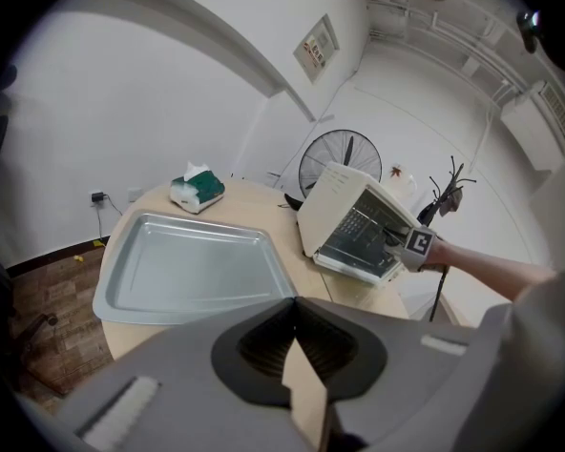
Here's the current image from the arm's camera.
distance the tray at (187, 274) to the surface at (199, 217): 16.3cm
the tray at (187, 274) depth estimate: 20.4cm
camera distance the surface at (249, 109) minus the surface at (199, 217): 63.1cm
lens-to-surface at (292, 121) distance: 127.3cm
the surface at (209, 143) distance from viewpoint: 94.1cm
the surface at (327, 263) or the surface at (235, 183) in front: the surface at (327, 263)
